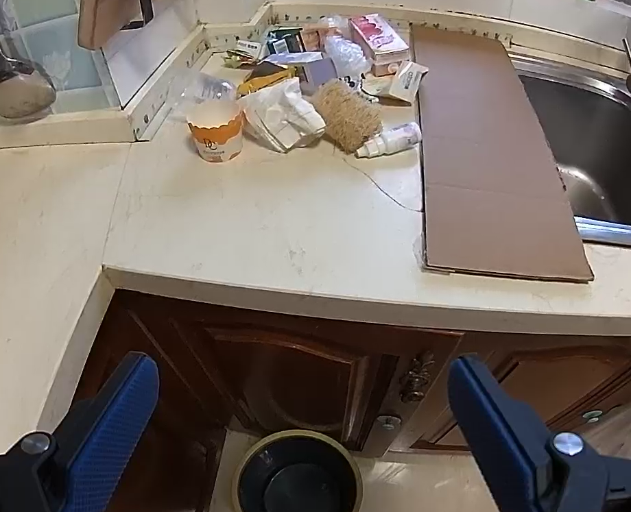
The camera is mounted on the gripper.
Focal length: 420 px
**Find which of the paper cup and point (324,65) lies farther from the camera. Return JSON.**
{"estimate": "point (324,65)"}

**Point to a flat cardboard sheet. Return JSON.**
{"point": [494, 151]}

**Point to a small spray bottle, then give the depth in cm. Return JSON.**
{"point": [395, 140], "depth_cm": 42.6}

